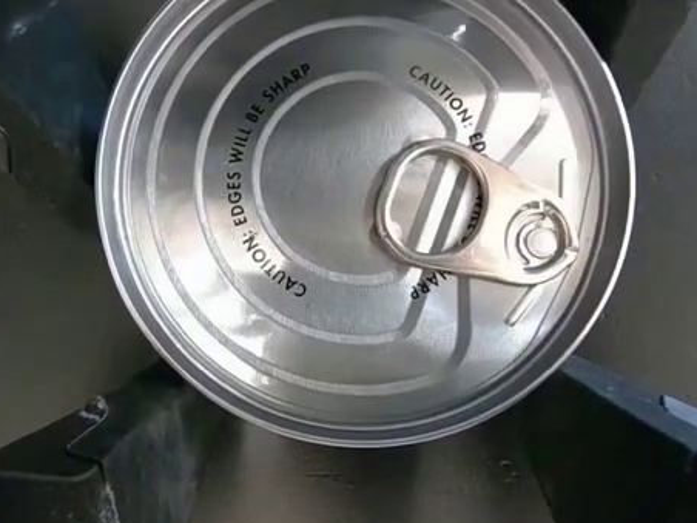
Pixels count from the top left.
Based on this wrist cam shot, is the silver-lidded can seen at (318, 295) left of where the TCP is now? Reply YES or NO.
YES
